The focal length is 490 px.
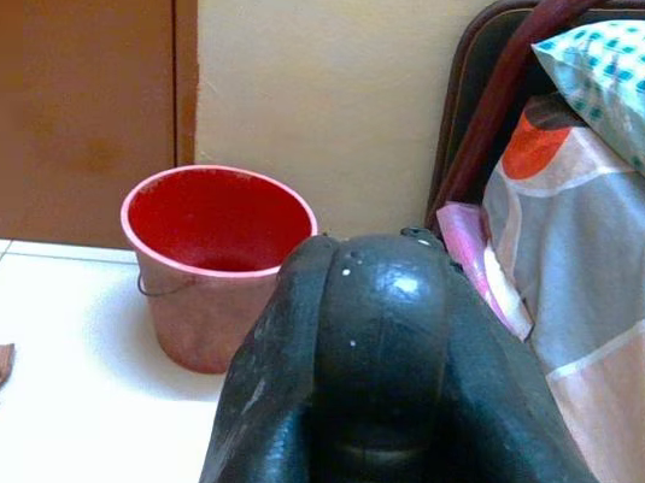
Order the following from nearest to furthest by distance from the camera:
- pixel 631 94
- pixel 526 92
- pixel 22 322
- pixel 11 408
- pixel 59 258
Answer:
pixel 631 94 → pixel 526 92 → pixel 11 408 → pixel 22 322 → pixel 59 258

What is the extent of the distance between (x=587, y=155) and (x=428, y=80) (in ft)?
1.12

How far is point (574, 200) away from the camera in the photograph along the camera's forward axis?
1.862 ft

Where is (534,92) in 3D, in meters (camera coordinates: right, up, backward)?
(0.308, 0.216, -0.700)

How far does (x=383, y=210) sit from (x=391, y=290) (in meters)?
0.96

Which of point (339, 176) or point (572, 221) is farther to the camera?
point (339, 176)

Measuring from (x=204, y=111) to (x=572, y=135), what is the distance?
0.59m

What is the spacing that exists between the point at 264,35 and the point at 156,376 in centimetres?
60.2

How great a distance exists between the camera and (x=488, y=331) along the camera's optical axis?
0.07 m

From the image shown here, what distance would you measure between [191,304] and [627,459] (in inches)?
22.60

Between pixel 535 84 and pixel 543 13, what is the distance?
0.09 metres

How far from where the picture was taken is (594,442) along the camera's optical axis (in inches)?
18.78

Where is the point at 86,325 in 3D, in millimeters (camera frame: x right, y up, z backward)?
(-430, -153, -919)

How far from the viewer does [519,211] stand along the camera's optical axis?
66.5 centimetres

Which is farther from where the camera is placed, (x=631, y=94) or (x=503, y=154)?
(x=503, y=154)

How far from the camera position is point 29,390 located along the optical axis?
81.7 cm

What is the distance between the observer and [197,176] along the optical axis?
87.2 centimetres

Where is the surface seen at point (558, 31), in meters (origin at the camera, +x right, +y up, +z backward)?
(0.319, 0.283, -0.648)

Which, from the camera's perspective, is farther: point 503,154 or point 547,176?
point 503,154

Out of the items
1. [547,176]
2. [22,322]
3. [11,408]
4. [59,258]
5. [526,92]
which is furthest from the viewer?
[59,258]

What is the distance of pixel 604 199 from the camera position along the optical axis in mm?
527

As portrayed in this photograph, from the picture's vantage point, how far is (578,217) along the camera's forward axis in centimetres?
55.6

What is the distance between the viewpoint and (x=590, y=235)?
21.08 inches
